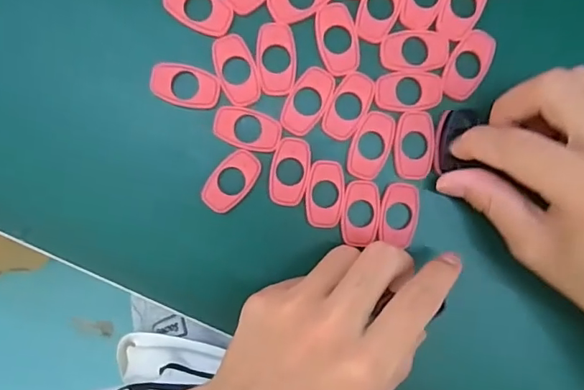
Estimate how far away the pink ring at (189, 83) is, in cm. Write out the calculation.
Edge pixels: (149, 80), (220, 92)
Physical span: about 3.4 cm
Span in pixels = sqrt((220 - 149)^2 + (92 - 80)^2) = 72 px
Focal length: about 520 px
Depth = focal length * physical span / span in pixels = 520 * 3.4 / 72 = 24.6 cm
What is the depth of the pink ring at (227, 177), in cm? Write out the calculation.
Edge pixels: (254, 153), (209, 209)
Physical span: about 3.4 cm
Span in pixels = sqrt((254 - 209)^2 + (209 - 153)^2) = 72 px
Depth = focal length * physical span / span in pixels = 520 * 3.4 / 72 = 24.6 cm
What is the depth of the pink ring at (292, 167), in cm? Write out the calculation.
Edge pixels: (297, 138), (281, 206)
Physical span: about 3.4 cm
Span in pixels = sqrt((297 - 281)^2 + (206 - 138)^2) = 70 px
Depth = focal length * physical span / span in pixels = 520 * 3.4 / 70 = 25.3 cm
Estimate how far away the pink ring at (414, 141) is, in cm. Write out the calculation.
Edge pixels: (416, 111), (411, 180)
Physical span: about 3.3 cm
Span in pixels = sqrt((416 - 411)^2 + (180 - 111)^2) = 69 px
Depth = focal length * physical span / span in pixels = 520 * 3.3 / 69 = 24.9 cm
